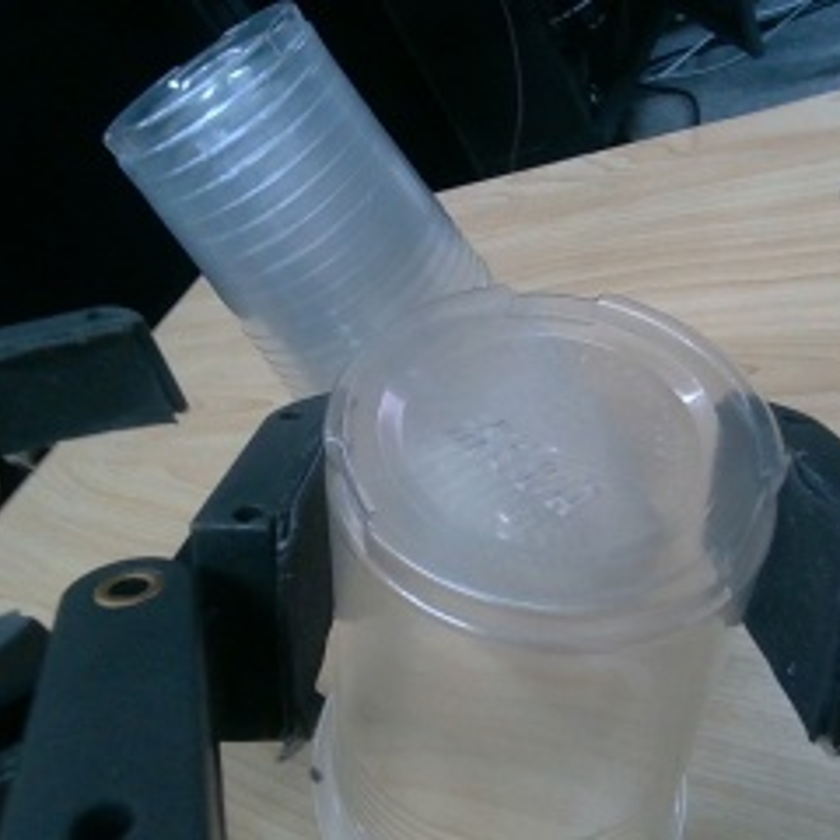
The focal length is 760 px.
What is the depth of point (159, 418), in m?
0.157
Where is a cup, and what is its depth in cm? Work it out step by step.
Position in the image: (558, 460)
Endpoints: (333, 560), (752, 574)
Apparent size = sqrt((752 - 333)^2 + (574 - 560)^2) = 419 px
Real size ≈ 4.6 cm
Depth = focal length * real size / apparent size = 760 * 4.6 / 419 = 8.3 cm
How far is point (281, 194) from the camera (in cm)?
15.1
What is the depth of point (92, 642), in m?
0.060
